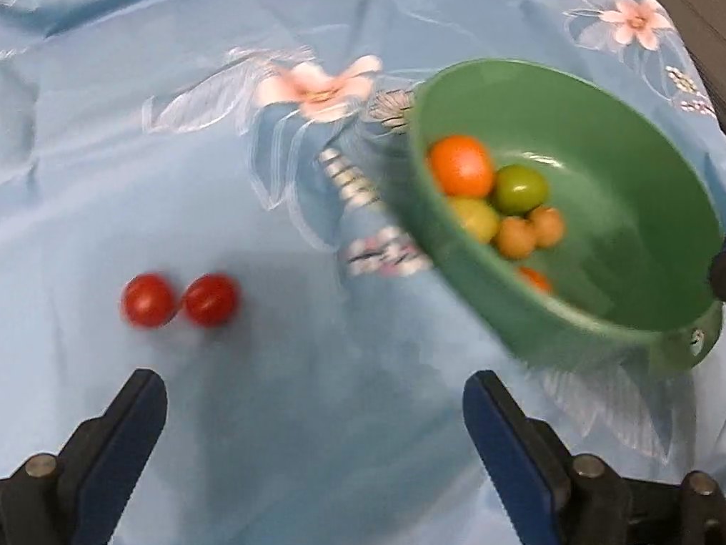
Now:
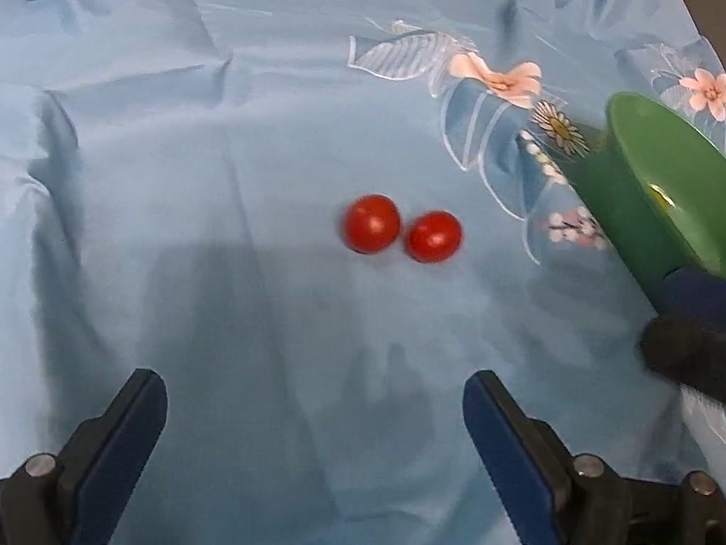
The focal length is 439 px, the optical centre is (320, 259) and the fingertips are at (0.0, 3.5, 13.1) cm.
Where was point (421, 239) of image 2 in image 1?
[195, 306]
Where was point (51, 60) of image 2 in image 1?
out of view
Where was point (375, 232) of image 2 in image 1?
[144, 311]
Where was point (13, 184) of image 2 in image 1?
out of view
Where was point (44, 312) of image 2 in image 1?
out of view
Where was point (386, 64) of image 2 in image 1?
[188, 116]
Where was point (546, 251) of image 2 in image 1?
[350, 285]
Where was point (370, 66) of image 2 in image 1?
[170, 123]
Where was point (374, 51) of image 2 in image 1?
[171, 107]
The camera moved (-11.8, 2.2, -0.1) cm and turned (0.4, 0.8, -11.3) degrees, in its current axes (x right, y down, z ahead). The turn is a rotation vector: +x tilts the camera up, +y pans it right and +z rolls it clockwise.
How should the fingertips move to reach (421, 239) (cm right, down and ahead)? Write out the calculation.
Same point in image 1: (195, 306)
Lens distortion: small
Without the rotation = (195, 306) rotated by (-0.4, -0.8, 11.3) degrees = (181, 283)
Shift in x = 181 − 421 = -240 px
Pixels from centre = 181 − 320 = -139 px
Depth = (focal length × move right − pixels from centre × move ahead) ÷ shift = (439 × (-11.8) − (-139) × (-0.1)) ÷ (-240) = (-5180.2 − 13.9) ÷ (-240) = -5194.1 ÷ (-240) = 21.6 cm
Right of the camera = (x − centre x) × depth ÷ focal length = (421 − 320) × 21.6 ÷ 439 = 5.0 cm
Down from the camera = (y − centre y) × depth ÷ focal length = (239 − 259) × 21.6 ÷ 439 = -1.0 cm
From the fingertips = (right, down, depth) − fingertips = (5.0, -1.0, 21.6) − (0.0, 3.5, 13.1) = (5.0, -4.5, 8.5) cm
If I closed now, would that point be between the fingertips? no
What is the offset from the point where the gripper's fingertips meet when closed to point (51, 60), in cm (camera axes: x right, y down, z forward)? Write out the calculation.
Same point in image 1: out of view, so can't triangulate
Estimated depth ≈ 23.3 cm
Right of the camera ≈ -18.1 cm
Down from the camera ≈ -13.4 cm
From the fingertips = (right, down, depth) − fingertips = (-18.1, -13.4, 23.3) − (0.0, 3.5, 13.1) = (-18.1, -16.9, 10.2) cm
If I closed now, would that point be between the fingertips? no
